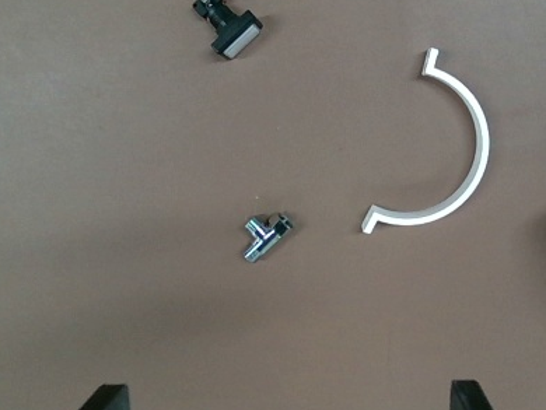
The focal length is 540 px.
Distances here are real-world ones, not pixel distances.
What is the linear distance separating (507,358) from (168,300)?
1.228 ft

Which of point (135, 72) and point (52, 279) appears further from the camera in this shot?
point (52, 279)

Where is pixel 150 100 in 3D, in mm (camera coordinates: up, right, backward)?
(107, -123, -563)

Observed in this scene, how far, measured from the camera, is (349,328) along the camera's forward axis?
587 mm

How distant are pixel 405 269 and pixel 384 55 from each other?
223mm

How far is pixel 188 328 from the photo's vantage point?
0.607m

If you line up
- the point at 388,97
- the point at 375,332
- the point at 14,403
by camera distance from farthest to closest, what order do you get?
the point at 14,403 → the point at 375,332 → the point at 388,97

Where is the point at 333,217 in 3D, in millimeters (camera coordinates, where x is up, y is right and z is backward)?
(-13, 64, -565)

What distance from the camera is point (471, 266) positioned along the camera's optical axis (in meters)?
0.558

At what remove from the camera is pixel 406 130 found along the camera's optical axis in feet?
1.768

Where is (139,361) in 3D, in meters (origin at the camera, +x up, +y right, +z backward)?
(-0.173, -0.146, -0.621)

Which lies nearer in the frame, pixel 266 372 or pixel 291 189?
pixel 291 189

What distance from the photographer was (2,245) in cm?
61.2

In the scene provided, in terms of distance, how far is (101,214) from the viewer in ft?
1.944

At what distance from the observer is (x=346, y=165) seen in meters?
0.553

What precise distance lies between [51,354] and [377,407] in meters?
0.367

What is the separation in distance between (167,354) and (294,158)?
260mm

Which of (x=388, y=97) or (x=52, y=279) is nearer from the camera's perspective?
(x=388, y=97)

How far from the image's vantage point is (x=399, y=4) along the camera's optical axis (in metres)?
0.516

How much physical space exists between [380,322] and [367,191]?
0.476 feet

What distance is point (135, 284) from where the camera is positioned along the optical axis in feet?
1.981

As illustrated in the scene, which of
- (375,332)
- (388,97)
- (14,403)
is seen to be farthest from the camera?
(14,403)

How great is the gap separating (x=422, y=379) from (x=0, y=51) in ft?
1.839
